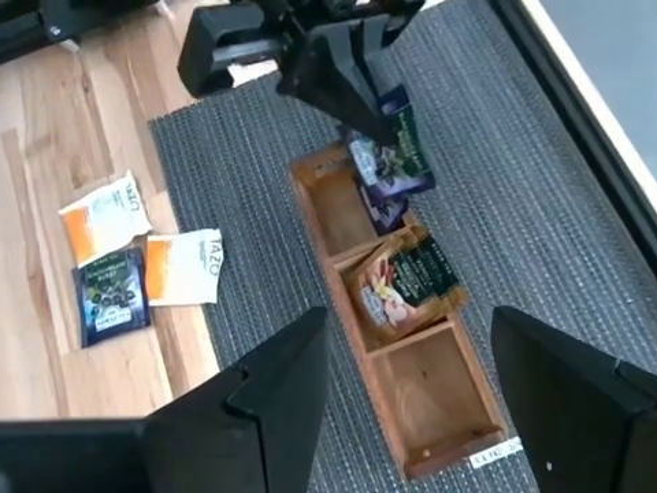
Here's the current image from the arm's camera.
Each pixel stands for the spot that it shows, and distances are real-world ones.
what is distance between point column 47, row 155 and point column 3, row 218
Round it. Tell me briefly. Around 7 centimetres.
How far into the scene is the dark sachet at column 397, row 151, counting from the camera? Round it. Tell me briefly. Approximately 29 centimetres.
closer one? point column 628, row 167 / point column 3, row 49
Tell me briefly. point column 628, row 167
